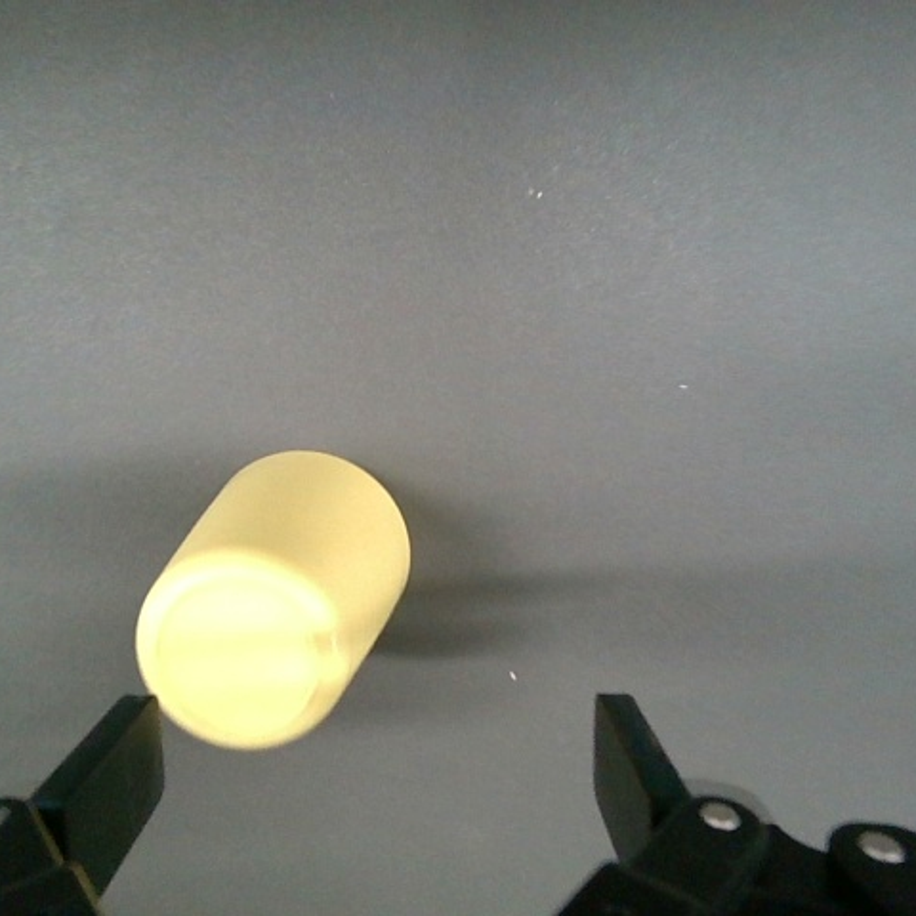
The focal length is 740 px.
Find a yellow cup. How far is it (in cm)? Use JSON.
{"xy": [264, 615], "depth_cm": 18.5}
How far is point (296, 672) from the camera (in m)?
0.19
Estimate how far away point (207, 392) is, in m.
0.26
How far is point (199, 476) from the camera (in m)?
0.27
